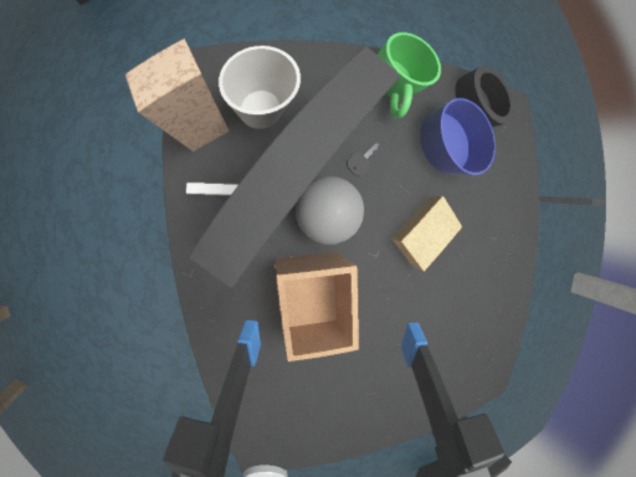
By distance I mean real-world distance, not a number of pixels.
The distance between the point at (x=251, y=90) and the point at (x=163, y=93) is 15.8 centimetres.
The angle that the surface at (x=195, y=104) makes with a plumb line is 0°.
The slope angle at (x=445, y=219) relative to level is 0°.
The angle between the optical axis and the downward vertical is 14°.
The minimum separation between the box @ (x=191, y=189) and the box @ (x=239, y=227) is 0.6 centimetres.
